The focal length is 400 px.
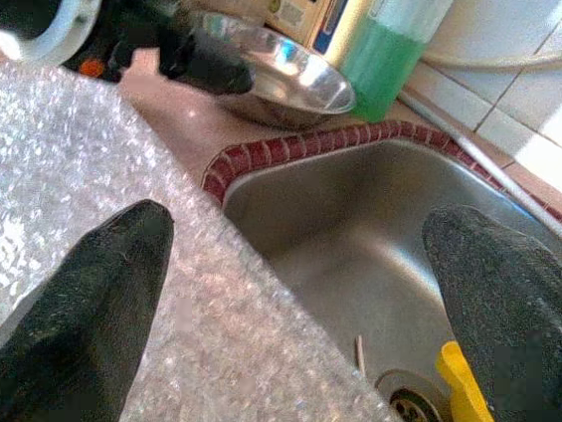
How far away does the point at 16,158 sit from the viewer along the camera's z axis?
163mm

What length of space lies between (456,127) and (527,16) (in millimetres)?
131

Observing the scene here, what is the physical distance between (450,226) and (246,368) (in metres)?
0.08

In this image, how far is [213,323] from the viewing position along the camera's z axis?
0.453 ft

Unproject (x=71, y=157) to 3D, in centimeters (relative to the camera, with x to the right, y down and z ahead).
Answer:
(-9.4, -2.4, 17.5)

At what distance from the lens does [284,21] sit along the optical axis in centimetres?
40.8

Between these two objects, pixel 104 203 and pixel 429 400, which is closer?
pixel 104 203

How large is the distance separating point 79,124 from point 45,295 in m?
0.16

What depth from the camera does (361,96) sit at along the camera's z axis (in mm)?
365

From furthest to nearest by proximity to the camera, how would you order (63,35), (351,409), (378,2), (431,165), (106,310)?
(431,165), (378,2), (63,35), (351,409), (106,310)

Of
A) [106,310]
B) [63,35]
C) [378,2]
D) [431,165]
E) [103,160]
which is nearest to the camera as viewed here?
[106,310]

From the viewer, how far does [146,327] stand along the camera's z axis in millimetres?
82

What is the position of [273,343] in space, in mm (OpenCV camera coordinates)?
(-3, 46, 140)

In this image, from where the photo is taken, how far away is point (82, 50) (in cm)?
16.6

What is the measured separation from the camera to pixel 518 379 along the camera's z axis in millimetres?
69

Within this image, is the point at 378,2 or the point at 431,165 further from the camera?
the point at 431,165

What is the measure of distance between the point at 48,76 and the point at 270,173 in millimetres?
151

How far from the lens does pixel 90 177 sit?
170 mm

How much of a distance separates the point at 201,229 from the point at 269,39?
0.27m

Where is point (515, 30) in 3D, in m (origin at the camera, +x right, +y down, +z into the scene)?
(0.254, -0.195, 0.427)

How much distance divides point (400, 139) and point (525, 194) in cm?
12.9

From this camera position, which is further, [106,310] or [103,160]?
[103,160]

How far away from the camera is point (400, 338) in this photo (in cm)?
40.2
